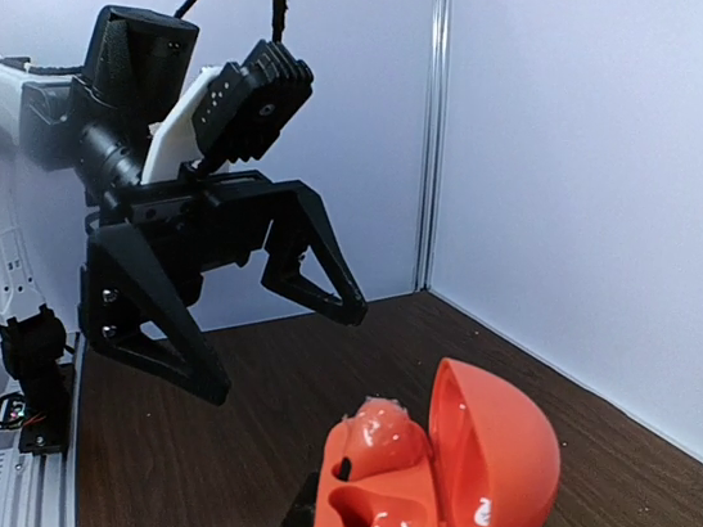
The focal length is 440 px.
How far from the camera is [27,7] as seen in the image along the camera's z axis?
1.537 feet

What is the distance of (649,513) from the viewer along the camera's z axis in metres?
0.356

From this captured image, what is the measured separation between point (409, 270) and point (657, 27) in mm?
714

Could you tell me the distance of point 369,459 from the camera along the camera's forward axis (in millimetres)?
72

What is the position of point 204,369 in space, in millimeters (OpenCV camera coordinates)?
(-54, 39, 151)

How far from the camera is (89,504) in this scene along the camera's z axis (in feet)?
1.177

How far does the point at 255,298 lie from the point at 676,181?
28.15 inches

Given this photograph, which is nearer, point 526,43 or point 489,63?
point 526,43

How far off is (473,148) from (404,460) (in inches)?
32.08

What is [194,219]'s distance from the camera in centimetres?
20.6

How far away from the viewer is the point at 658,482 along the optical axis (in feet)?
1.298

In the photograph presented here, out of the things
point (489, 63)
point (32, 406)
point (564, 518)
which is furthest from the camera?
point (489, 63)

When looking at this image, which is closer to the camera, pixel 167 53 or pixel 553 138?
pixel 167 53

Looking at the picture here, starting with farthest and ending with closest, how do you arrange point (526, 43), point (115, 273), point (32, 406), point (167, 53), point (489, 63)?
point (489, 63) > point (526, 43) > point (32, 406) > point (167, 53) > point (115, 273)

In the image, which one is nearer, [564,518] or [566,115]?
[564,518]

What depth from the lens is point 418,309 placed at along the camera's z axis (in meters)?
0.859

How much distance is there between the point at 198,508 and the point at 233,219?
338 mm

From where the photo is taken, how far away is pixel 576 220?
2.027 feet

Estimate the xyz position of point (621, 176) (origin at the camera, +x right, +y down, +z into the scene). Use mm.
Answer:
(387, -125, 535)

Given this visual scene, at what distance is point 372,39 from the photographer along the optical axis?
765 mm

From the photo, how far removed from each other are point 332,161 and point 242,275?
273 mm

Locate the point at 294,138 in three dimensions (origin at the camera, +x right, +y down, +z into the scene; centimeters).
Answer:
(-10.3, -22.6, 76.5)

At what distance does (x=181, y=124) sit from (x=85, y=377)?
22.23 inches
